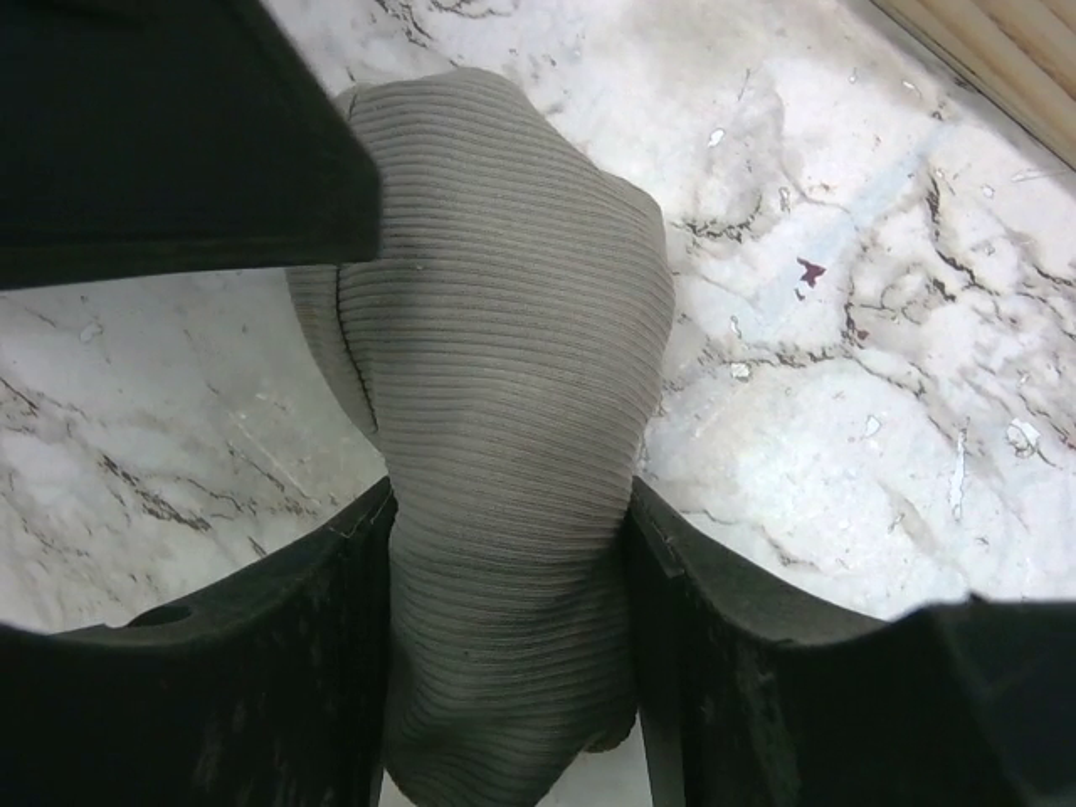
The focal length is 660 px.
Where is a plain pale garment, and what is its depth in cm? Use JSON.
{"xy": [491, 352], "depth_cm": 11.3}
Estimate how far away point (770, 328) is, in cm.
15.3
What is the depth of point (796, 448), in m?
0.152
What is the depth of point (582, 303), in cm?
11.7
